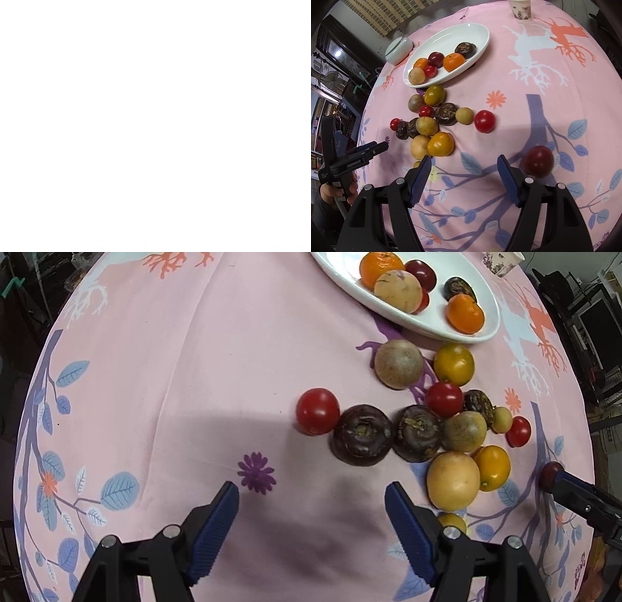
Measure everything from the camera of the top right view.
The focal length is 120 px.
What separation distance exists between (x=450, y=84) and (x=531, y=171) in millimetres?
213

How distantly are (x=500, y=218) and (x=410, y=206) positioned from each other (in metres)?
0.135

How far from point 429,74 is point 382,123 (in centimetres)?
21.3

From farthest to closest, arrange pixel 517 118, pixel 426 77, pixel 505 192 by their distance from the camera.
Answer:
pixel 426 77, pixel 517 118, pixel 505 192

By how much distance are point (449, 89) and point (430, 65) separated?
8.4 cm

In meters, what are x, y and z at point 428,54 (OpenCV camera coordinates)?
(-0.113, -0.225, 0.311)

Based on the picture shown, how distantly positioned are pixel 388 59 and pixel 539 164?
58.8 cm

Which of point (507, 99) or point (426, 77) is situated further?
point (426, 77)

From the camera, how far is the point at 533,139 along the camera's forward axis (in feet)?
0.480

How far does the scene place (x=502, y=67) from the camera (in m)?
0.199

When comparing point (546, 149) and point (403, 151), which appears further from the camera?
point (403, 151)

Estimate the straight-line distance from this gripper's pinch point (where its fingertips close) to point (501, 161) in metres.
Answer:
0.041

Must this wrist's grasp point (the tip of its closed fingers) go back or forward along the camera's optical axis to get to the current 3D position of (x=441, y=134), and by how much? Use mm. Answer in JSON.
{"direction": "forward", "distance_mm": 46}

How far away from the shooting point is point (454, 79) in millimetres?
236

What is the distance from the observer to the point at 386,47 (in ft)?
3.041

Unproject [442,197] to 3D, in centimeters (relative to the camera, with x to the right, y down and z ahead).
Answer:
(-3.8, 11.7, 17.3)

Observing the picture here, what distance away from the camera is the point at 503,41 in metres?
0.219

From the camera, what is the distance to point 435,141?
172mm

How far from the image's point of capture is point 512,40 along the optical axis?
0.209 m

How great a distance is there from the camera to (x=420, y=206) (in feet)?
0.581

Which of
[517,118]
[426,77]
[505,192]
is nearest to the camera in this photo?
[505,192]

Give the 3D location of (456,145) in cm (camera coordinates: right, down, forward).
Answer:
(-1.4, 3.1, 19.1)

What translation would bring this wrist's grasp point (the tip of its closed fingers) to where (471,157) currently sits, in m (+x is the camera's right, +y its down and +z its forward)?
(0.008, 0.010, 0.046)

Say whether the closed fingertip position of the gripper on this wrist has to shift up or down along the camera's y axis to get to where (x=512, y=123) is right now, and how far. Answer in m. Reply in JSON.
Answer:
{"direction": "up", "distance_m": 0.042}

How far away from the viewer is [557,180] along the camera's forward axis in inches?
4.48

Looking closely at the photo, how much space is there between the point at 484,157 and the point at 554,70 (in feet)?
0.642

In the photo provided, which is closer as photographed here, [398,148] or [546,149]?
[546,149]
